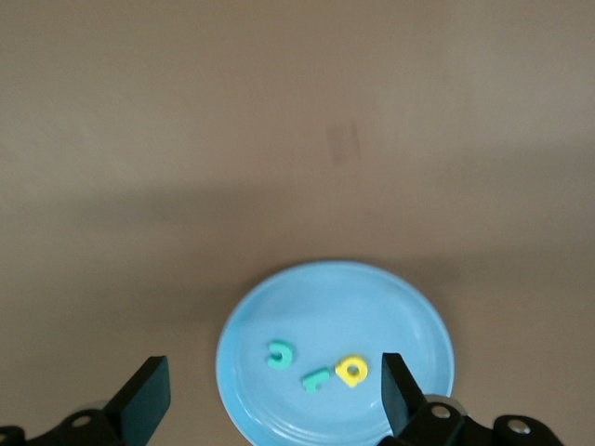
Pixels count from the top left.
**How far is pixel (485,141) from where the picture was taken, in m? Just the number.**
0.283

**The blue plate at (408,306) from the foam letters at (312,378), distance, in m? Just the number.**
0.109

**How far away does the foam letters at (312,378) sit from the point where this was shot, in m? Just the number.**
0.326

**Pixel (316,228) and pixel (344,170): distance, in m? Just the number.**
0.053

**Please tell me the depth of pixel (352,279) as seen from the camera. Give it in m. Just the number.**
0.308

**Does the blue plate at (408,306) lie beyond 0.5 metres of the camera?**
no

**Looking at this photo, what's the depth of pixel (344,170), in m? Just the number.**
0.292

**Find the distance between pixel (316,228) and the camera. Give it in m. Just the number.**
0.304

